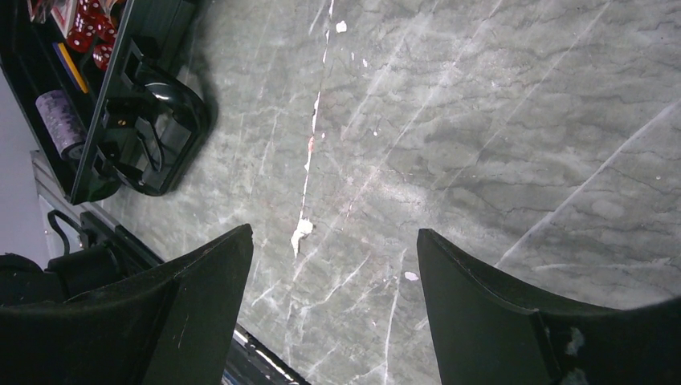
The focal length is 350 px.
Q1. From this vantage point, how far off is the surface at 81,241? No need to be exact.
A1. 469 mm

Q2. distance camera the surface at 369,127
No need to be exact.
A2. 192 mm

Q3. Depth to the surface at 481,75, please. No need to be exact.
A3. 153 mm

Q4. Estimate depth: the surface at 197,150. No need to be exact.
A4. 288 mm

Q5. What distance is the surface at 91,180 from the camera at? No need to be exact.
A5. 343 mm

